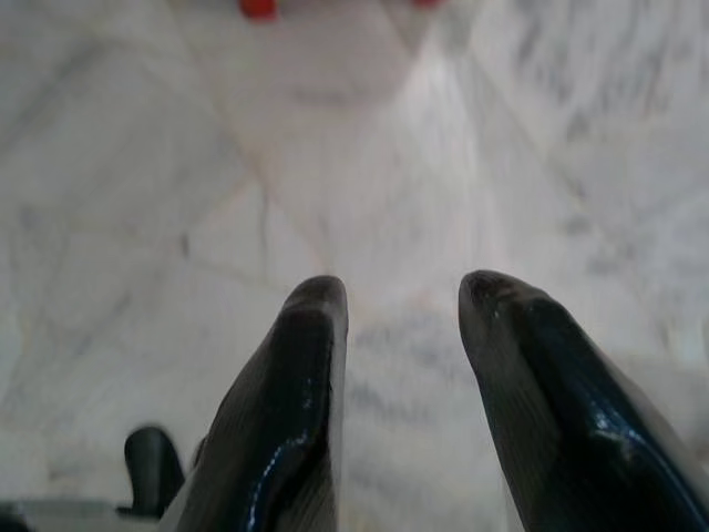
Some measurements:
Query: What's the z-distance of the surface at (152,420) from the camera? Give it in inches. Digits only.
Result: 26.0
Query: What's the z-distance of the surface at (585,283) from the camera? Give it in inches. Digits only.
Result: 27.6
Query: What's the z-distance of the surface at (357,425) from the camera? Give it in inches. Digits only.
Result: 25.8
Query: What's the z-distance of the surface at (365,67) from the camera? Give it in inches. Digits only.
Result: 30.5
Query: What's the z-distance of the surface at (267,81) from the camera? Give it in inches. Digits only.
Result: 31.6
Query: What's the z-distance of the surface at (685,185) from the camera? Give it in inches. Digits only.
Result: 29.7
